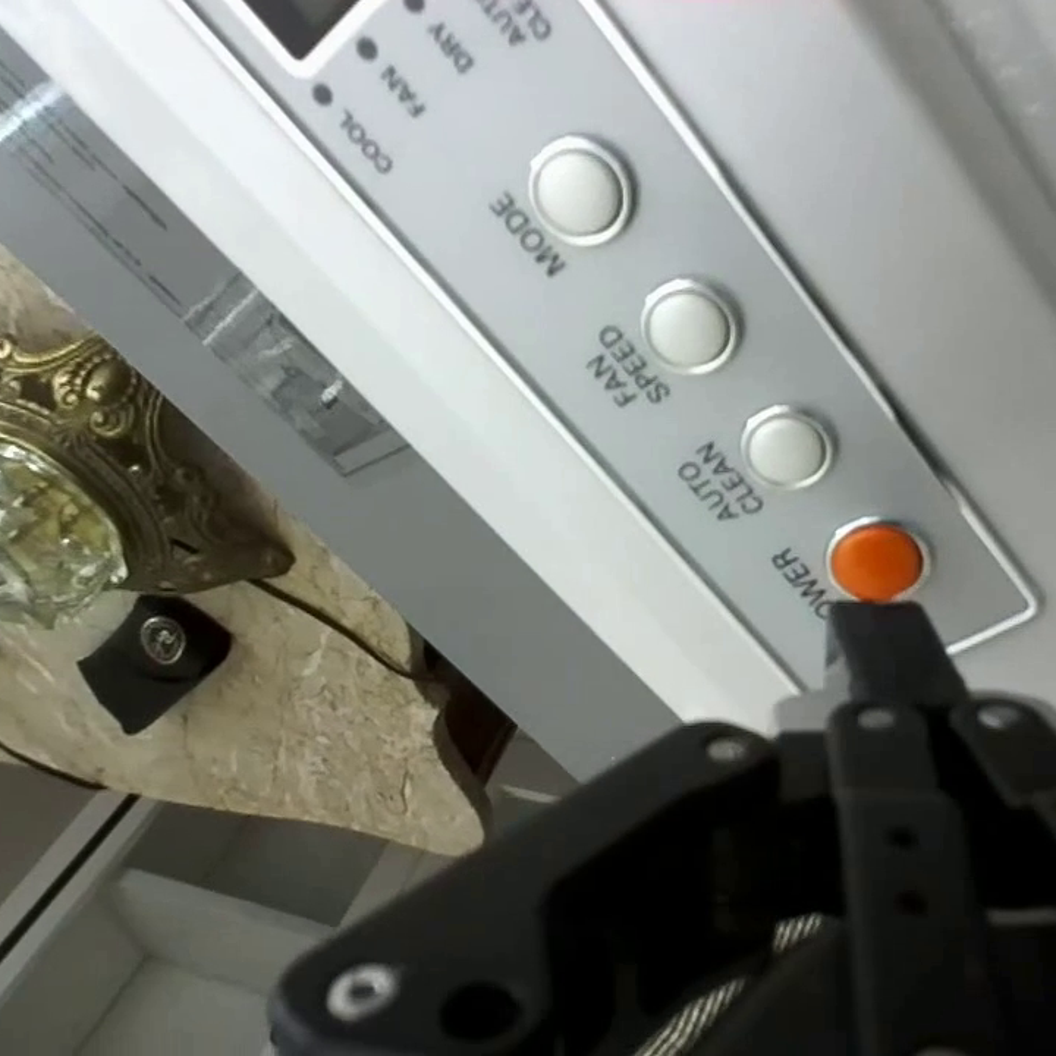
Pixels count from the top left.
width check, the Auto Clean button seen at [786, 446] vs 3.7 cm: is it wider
no
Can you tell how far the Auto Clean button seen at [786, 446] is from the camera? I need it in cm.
17.2 cm
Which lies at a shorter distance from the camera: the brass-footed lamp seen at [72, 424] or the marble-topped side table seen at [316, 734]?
the brass-footed lamp
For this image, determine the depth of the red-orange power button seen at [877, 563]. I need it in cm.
18.1 cm
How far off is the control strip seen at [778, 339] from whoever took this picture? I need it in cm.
16.2 cm
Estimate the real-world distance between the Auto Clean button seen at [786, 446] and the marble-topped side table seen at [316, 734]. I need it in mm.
709 mm
